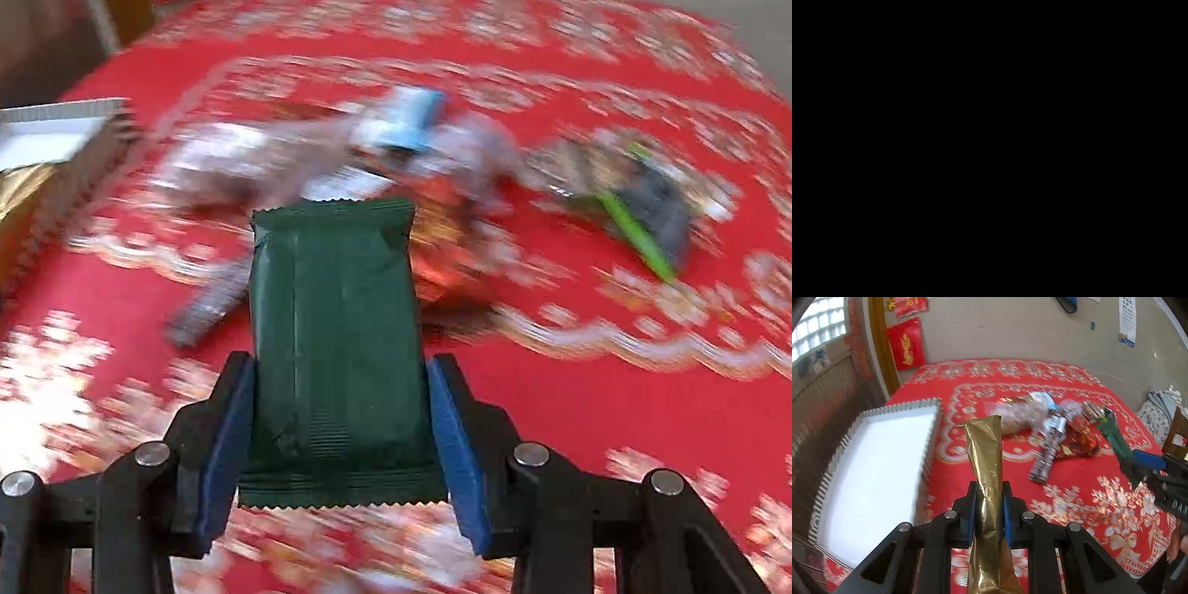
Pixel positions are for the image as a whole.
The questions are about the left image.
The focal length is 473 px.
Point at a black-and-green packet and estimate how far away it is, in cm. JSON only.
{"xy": [645, 214], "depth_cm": 21.0}
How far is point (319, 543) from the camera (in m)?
0.15
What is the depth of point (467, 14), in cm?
48.9
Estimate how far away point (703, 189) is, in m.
0.25
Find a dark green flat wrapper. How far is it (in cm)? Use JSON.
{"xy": [336, 329], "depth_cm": 12.0}
